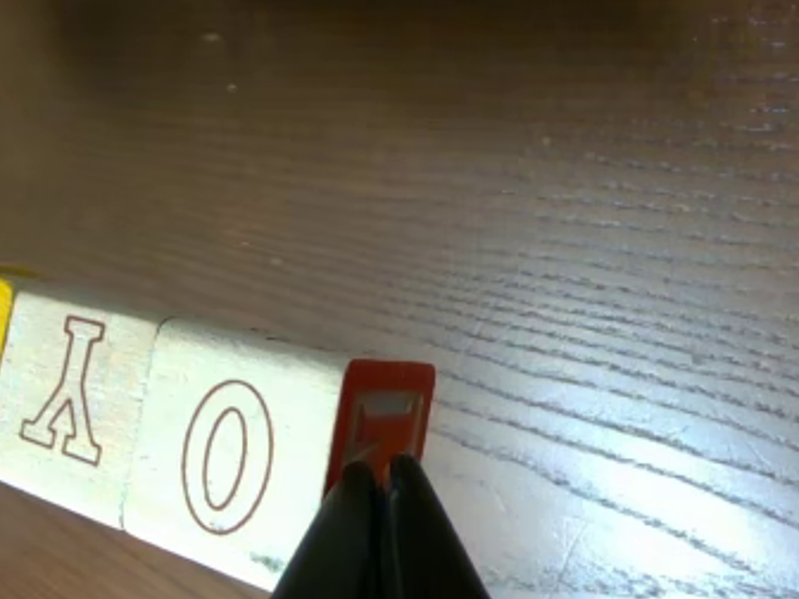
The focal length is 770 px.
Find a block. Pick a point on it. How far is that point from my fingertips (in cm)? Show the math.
Where the fingertips would meet: pixel (357, 522), depth ≈ 9.5 cm
Block: pixel (63, 429), depth ≈ 11.6 cm
Forward = object depth - fingertip depth = 11.6 - 9.5 = 2.1 cm
Right of the fingertips ≈ -4.5 cm
Down from the fingertips ≈ -0.6 cm
Distance = √(forward² + right² + down²) = √(2.1² + (-4.5)² + (-0.6)²) = 5.0 cm
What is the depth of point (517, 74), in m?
0.196
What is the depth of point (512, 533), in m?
0.221
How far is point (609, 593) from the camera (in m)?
0.207
